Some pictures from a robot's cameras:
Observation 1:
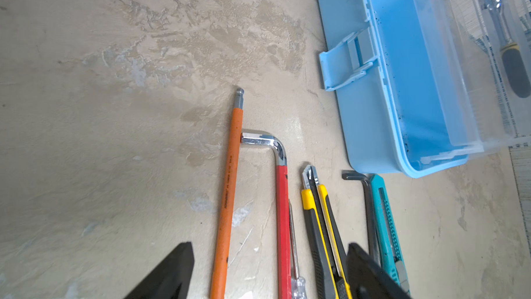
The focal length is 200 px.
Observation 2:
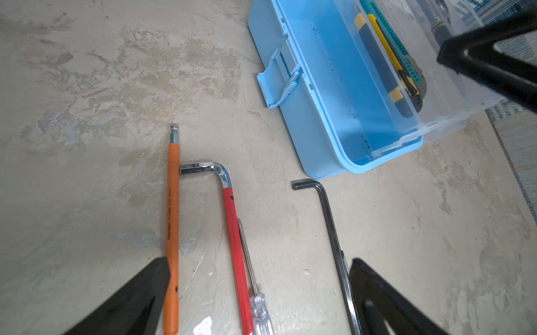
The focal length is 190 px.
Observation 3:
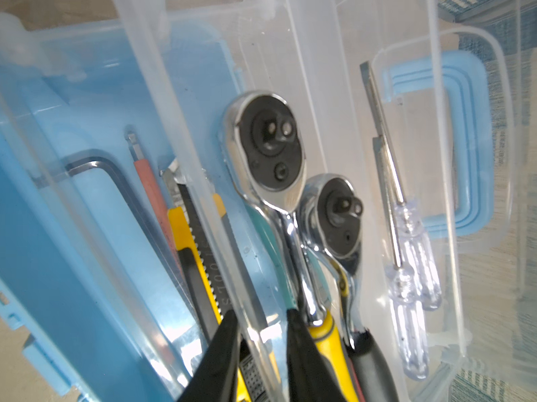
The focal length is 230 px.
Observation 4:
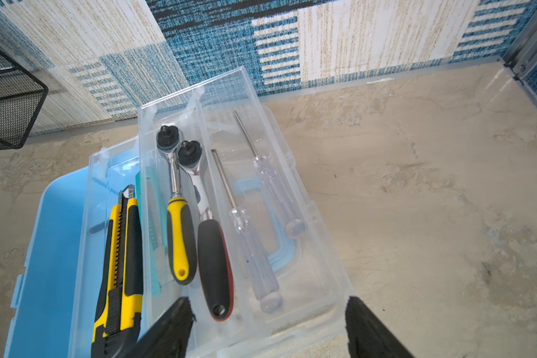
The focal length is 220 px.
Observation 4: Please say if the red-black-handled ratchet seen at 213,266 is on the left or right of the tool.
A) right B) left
B
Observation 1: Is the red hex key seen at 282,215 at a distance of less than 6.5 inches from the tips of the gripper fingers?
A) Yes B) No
A
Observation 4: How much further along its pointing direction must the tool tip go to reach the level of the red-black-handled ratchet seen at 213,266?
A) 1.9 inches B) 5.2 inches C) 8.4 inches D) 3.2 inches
A
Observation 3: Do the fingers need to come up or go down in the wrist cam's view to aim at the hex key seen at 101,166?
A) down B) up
B
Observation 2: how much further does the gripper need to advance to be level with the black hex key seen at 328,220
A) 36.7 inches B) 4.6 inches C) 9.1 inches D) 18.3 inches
B
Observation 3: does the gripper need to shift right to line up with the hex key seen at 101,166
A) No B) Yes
A
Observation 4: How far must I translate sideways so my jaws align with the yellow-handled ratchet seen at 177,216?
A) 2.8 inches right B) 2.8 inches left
B
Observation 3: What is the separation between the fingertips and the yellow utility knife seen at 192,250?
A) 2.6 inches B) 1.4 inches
A
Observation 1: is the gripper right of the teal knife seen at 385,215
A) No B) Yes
A
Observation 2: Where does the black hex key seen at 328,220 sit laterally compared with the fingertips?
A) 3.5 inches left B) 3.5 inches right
B
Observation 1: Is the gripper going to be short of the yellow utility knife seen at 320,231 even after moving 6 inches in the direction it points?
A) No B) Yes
A
